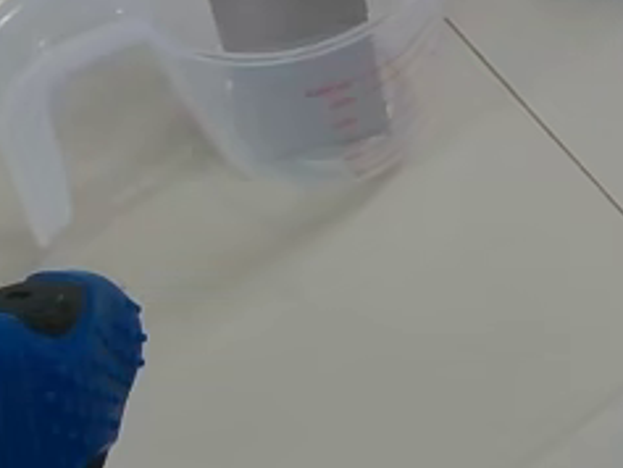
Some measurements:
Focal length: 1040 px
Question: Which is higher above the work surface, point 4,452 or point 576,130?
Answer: Point 4,452

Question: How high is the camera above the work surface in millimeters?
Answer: 282 mm

